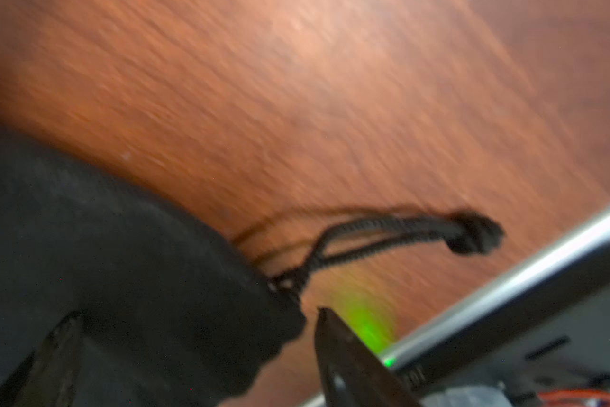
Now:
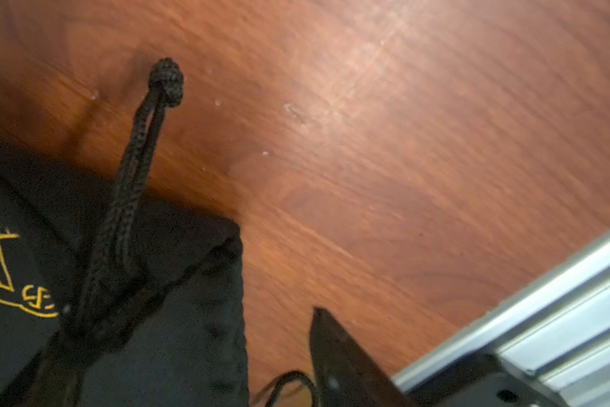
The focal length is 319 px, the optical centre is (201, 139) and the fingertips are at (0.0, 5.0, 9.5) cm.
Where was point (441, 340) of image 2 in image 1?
[575, 222]
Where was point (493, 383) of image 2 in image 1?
out of view
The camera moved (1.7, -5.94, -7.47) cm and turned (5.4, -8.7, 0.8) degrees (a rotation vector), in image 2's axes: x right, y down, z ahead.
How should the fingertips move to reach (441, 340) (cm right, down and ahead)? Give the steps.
Match in image 1: (575, 222)
Lens distortion: small
With the camera's turn undone = (575, 222) rotated by (-5.4, 8.7, -0.8) degrees = (736, 272)
Shift in x = 736 − 441 = 295 px
Pixels from centre = 736 − 201 = 535 px
Depth = (focal length × move right − pixels from centre × move ahead) ÷ shift = (319 × 1.7 − 535 × (-7.47)) ÷ 295 = (542.3 − (-3996.45)) ÷ 295 = 4538.75 ÷ 295 = 15.4 cm
Right of the camera ≈ 11.6 cm
Down from the camera ≈ 9.1 cm
Offset = (right, down, depth) − fingertips = (11.6, 9.1, 15.4) − (0.0, 5.0, 9.5) = (11.6, 4.1, 5.9) cm
Between the fingers? no
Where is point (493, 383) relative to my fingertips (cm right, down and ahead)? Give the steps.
Match in image 1: out of view, so can't triangulate
Depth ≈ 14.9 cm
Right of the camera ≈ 13.7 cm
Down from the camera ≈ 10.7 cm
Offset = (right, down, depth) − fingertips = (13.7, 10.7, 14.9) − (0.0, 5.0, 9.5) = (13.7, 5.7, 5.4) cm
Between the fingers? no
